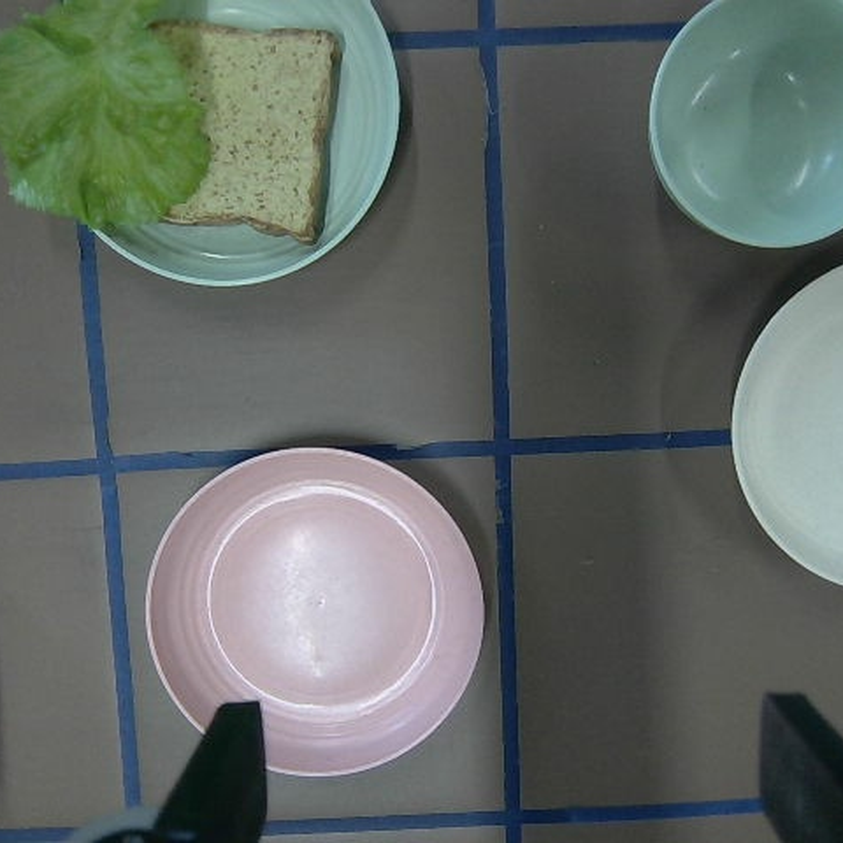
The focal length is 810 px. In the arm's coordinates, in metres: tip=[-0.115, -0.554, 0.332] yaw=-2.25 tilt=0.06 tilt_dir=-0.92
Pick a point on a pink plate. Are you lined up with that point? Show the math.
Pink plate: at (315, 612)
Spot straight below the gripper: (460, 486)
Error right in the picture ≈ -0.093 m
Error up in the picture ≈ -0.078 m
Picture right, in the arm's axes = (cos(yaw), sin(yaw)) = (cos(-2.25), sin(-2.25)) = (-0.628, -0.778)
Picture up, in the arm's axes = (-sin(yaw), cos(yaw)) = (0.778, -0.628)
Move = error right × picture right + error up × picture up = -0.093 × (-0.628, -0.778) + (-0.078) × (0.778, -0.628) = (-0.002, 0.121) m
Goal = tip + move = (-0.115, -0.554) + (-0.002, 0.121) = (-0.117, -0.433) m
Distance to move = √((-0.002)² + 0.121²) = 0.121 m
Lined up (within 0.02 m)? 0.121 ≥ 0.02, so no
